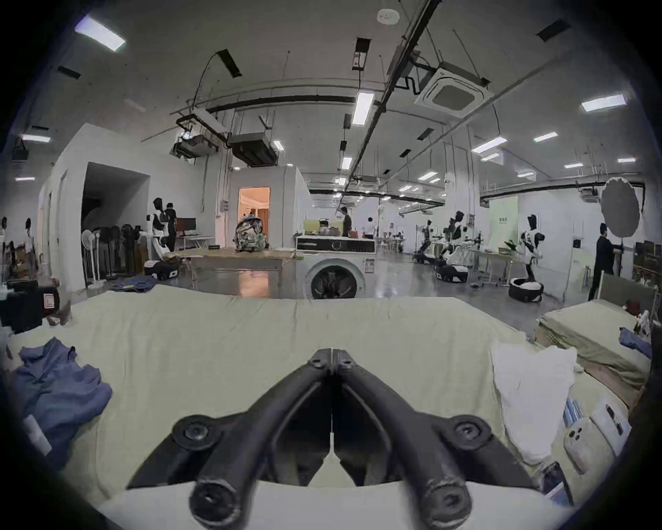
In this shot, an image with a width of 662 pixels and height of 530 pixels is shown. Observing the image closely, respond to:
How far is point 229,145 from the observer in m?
4.678

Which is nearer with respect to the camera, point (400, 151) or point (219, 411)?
point (219, 411)

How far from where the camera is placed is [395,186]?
7.190 meters

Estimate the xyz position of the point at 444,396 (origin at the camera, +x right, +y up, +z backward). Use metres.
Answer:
(0.239, -0.275, -0.305)

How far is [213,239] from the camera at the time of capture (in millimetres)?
5283

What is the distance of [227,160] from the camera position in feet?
17.481

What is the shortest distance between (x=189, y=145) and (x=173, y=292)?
5584 mm

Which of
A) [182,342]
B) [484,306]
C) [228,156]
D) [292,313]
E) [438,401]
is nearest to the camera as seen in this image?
[438,401]

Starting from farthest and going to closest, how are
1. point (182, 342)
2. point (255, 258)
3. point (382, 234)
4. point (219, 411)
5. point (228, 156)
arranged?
point (382, 234)
point (228, 156)
point (255, 258)
point (182, 342)
point (219, 411)

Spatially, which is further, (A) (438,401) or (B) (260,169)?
(B) (260,169)

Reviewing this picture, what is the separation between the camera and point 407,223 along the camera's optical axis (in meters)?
6.907

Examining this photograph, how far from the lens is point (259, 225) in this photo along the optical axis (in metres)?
1.370

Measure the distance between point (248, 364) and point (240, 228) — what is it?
1.198 meters

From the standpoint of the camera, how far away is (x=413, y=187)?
712.4cm

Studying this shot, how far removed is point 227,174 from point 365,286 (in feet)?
21.014

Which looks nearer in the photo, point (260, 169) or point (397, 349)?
point (397, 349)

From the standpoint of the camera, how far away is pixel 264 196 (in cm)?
617.2

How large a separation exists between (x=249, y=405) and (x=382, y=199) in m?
7.525

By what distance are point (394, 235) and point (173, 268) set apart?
6836 millimetres

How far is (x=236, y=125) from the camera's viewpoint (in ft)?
16.361

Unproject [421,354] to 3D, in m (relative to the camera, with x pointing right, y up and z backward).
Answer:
(0.249, -0.246, -0.469)

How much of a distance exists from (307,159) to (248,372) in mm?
8330

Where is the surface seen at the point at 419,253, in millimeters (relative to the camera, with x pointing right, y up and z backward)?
(3024, 400, -6265)
